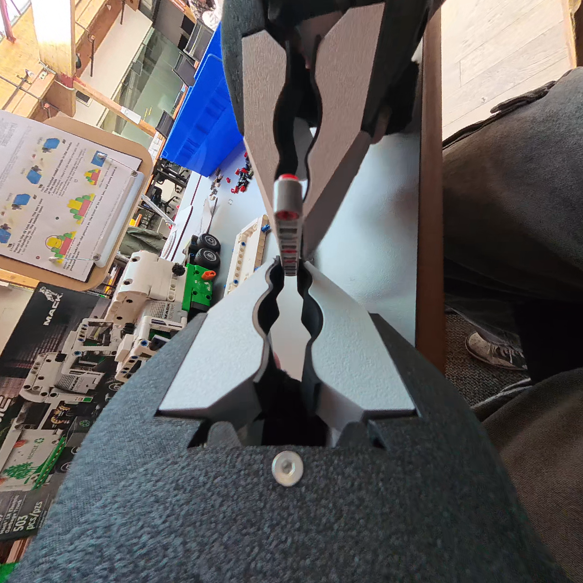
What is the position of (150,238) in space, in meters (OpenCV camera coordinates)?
(-1.858, -0.693, 3.362)

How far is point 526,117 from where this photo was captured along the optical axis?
25.0 centimetres

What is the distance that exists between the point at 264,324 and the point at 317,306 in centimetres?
2.2

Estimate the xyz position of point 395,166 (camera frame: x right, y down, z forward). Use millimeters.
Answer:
(65, -78, 158)

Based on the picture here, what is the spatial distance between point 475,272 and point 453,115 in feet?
3.403

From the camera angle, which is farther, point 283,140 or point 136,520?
point 283,140

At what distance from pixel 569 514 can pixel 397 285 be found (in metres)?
0.201

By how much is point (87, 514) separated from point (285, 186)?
0.247 feet

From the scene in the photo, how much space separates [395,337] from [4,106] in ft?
25.541

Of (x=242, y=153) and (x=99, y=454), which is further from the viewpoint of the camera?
(x=242, y=153)

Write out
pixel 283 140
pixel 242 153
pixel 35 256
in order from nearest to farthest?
pixel 283 140
pixel 242 153
pixel 35 256

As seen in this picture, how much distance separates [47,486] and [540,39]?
5.543 ft

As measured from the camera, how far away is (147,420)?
6.2cm

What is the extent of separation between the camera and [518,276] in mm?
279

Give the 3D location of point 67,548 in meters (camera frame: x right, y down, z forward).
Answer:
(-0.036, 0.042, 0.041)

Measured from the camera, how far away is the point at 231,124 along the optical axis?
44.7 centimetres

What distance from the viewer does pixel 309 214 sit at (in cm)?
12.4

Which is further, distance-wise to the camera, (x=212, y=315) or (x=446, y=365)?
(x=446, y=365)

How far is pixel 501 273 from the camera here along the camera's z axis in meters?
0.288

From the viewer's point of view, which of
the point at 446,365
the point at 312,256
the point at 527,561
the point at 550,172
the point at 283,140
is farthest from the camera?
the point at 446,365

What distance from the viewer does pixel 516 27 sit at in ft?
2.996

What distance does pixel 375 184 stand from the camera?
166mm

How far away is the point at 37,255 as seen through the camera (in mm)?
505
